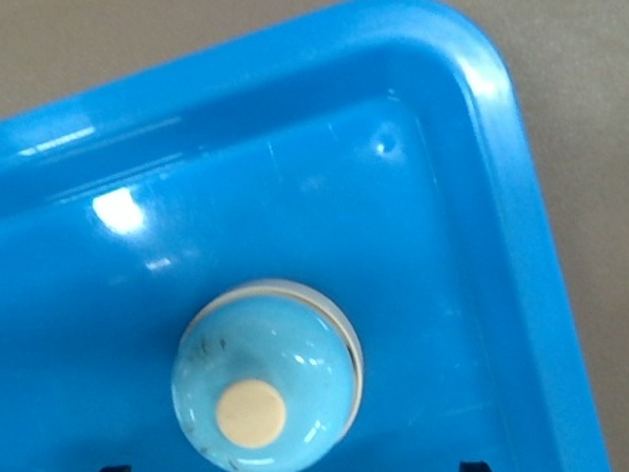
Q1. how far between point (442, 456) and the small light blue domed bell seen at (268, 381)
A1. 7.9 cm.

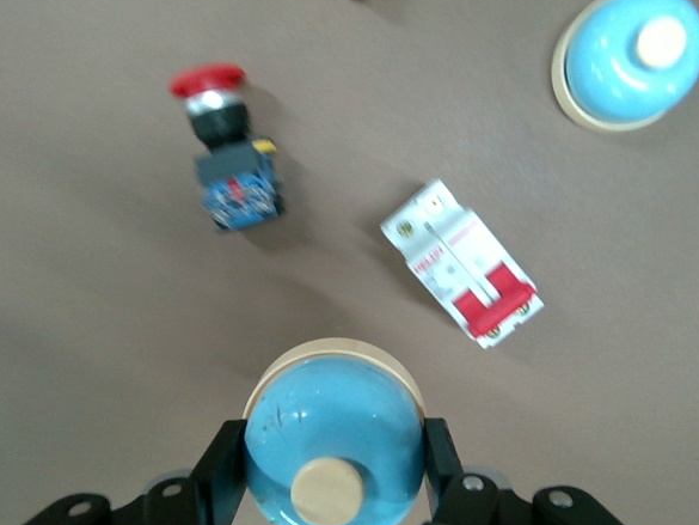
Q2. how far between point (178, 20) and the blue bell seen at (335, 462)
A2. 23.6 cm.

